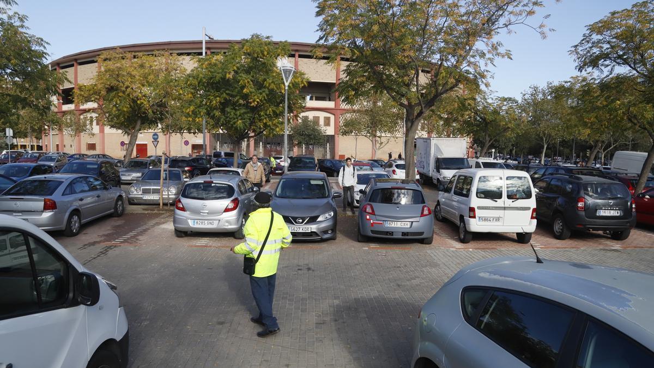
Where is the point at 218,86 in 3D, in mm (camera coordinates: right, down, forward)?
(-5135, -4631, 20969)

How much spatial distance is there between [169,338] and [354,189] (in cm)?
1185

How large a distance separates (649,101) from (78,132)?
59.5 m

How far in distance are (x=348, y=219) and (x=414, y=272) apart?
6.45 m

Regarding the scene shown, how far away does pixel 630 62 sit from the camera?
17031 millimetres

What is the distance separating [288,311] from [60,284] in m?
3.53

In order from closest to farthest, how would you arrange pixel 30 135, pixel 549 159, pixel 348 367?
1. pixel 348 367
2. pixel 30 135
3. pixel 549 159

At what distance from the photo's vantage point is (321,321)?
5.79m

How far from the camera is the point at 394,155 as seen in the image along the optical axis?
63.9 meters

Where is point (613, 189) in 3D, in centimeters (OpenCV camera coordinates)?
(729, 15, 1122)

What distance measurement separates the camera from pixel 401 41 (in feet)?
49.2

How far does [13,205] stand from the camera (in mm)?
10219

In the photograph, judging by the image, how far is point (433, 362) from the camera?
337cm

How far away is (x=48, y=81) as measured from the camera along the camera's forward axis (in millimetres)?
17391

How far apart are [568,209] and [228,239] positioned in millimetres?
8865

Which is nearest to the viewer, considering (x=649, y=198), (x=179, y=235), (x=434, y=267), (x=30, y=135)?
(x=434, y=267)

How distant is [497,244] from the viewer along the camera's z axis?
11.1 metres

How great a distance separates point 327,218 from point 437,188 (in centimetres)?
1779

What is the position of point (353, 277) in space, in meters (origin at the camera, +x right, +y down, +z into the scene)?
(0.48, 1.68, 7.89)

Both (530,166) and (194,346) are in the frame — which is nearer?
(194,346)

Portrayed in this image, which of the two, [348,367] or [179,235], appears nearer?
[348,367]

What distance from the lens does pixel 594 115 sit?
57.9ft

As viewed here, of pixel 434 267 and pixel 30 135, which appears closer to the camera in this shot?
pixel 434 267
